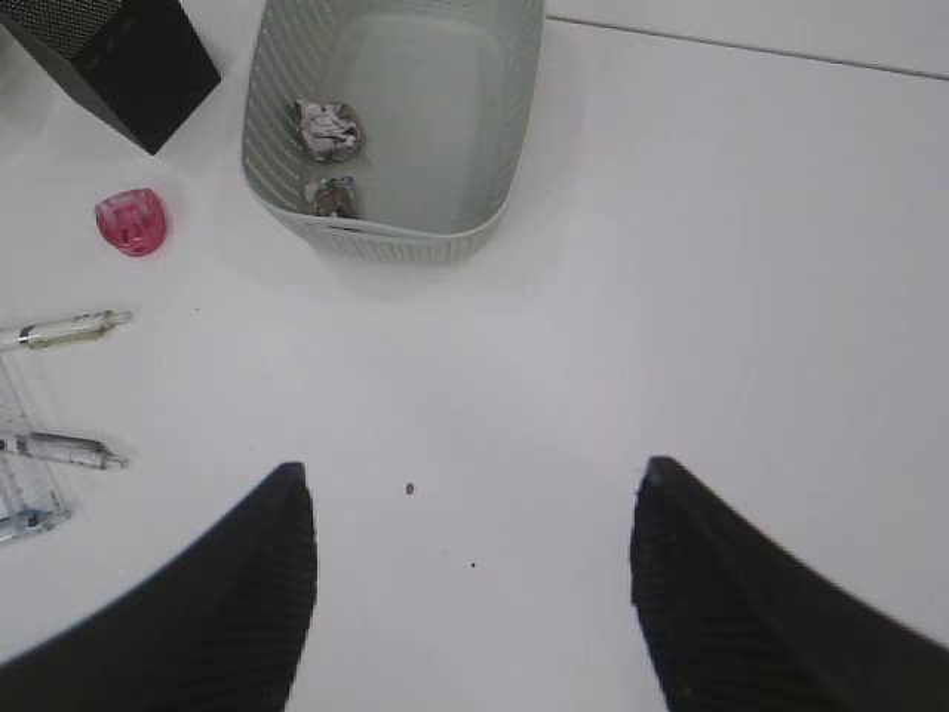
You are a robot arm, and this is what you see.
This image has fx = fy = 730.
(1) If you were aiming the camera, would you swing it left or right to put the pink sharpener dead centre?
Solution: left
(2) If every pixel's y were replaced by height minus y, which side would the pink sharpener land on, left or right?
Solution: left
